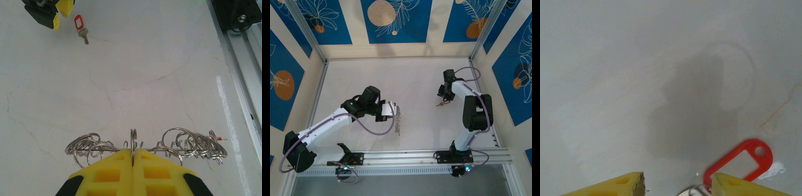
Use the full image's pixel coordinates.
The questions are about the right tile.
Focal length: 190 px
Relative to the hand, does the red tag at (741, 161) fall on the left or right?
Right, as far as I can tell.

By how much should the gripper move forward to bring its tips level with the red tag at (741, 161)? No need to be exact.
1 in from the fingertips.

